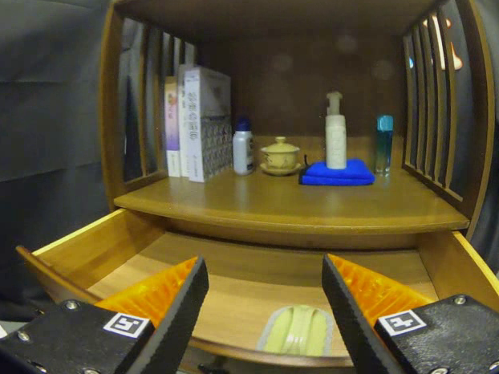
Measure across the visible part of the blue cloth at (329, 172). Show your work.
Actual span ≈ 12.7 cm
Edges: (305, 172), (371, 172)
Span in pixels = 371 - 305 = 66 px
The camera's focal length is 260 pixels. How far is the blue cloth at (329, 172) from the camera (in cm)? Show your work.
Depth = focal length · actual span / span in pixels = 260 · 12.7 / 66 = 50.0 cm
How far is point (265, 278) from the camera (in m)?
0.343
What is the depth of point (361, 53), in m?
0.578
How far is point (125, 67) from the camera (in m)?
0.975
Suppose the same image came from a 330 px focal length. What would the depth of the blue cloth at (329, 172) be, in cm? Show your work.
Depth = focal length · actual span / span in pixels = 330 · 12.7 / 66 = 63.5 cm
